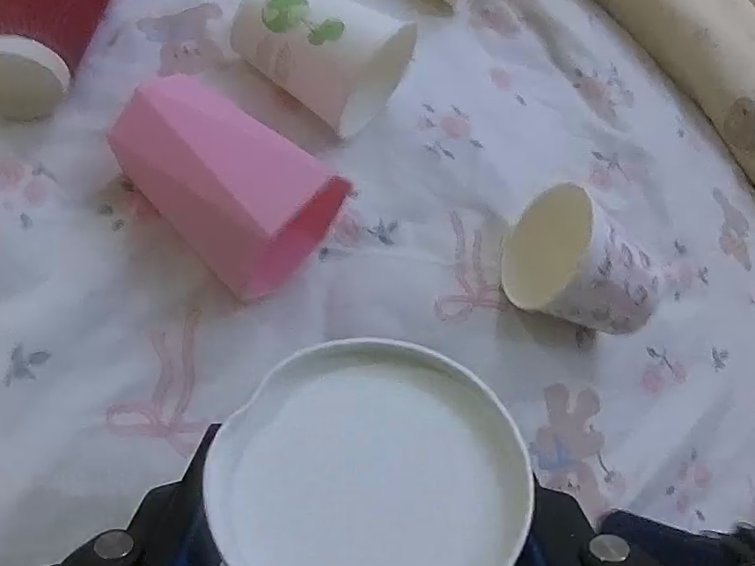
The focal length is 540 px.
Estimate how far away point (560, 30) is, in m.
0.38
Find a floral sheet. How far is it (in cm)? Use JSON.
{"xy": [16, 354], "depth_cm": 19.2}
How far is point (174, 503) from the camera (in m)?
0.09
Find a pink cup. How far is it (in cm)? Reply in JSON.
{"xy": [251, 199], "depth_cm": 19.2}
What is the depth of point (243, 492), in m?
0.08
